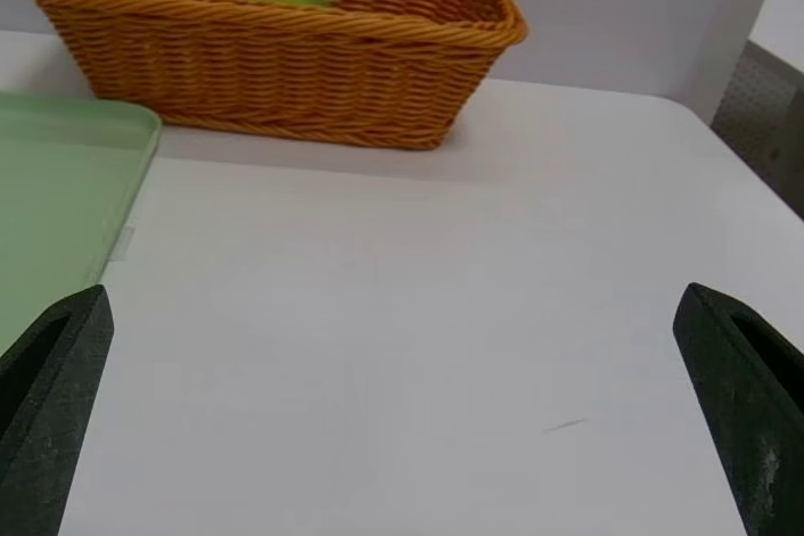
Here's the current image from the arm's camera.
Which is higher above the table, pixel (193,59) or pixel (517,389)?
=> Pixel (193,59)
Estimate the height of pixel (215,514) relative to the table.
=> Around 0.0 cm
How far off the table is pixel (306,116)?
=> Around 1.8 cm
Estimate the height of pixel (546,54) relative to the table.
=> Around 2.2 cm
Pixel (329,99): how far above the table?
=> Around 3.3 cm
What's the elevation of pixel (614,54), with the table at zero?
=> Around 2.8 cm
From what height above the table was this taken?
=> Around 20.0 cm
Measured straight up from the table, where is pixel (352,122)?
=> Around 1.8 cm
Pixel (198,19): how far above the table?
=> Around 7.8 cm
